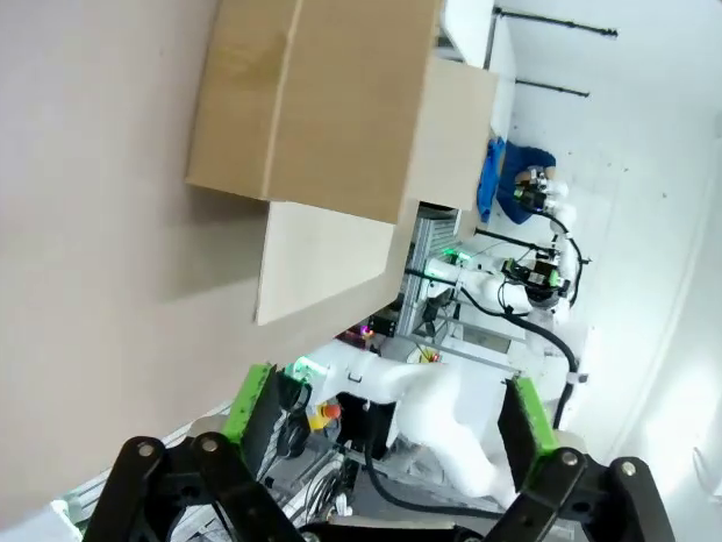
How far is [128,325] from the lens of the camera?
1.223 feet

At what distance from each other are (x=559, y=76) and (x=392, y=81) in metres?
3.363

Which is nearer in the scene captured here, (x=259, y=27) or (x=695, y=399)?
(x=259, y=27)

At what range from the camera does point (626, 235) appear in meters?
2.975

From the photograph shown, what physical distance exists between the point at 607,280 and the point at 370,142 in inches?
135.67

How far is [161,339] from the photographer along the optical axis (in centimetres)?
41.8

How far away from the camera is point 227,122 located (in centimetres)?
36.6

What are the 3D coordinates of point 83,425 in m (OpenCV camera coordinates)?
(-0.273, 0.150, 0.332)

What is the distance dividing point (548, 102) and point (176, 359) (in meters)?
3.428

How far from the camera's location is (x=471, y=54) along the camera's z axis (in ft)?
4.182

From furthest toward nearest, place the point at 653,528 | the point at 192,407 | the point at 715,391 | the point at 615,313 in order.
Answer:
the point at 615,313 → the point at 715,391 → the point at 192,407 → the point at 653,528

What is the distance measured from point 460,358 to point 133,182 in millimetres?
1943

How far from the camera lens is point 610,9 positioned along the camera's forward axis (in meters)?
2.378

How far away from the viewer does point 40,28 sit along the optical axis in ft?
0.677

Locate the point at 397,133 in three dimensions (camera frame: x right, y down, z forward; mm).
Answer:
(28, -108, 319)

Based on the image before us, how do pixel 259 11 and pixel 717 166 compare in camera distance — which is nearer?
pixel 259 11

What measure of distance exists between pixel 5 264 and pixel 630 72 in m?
3.741

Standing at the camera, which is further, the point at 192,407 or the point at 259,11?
the point at 192,407

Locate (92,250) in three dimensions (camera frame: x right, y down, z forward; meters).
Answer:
(-0.234, -0.018, 0.316)

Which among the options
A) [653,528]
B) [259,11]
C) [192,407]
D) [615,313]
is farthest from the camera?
[615,313]

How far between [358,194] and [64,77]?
0.854 ft

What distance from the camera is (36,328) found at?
275 mm

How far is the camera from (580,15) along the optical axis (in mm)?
2550
